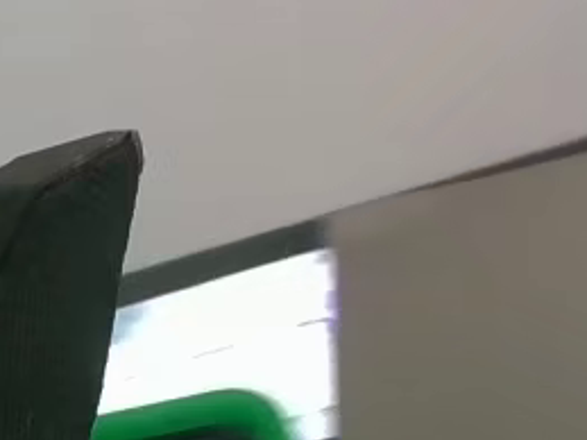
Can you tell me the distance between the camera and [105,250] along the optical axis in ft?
0.308

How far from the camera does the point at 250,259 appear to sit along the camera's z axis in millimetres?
819

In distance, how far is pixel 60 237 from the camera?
3.12 inches

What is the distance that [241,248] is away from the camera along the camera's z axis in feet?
2.679

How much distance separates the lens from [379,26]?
28.21 inches

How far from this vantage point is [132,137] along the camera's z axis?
4.11 inches
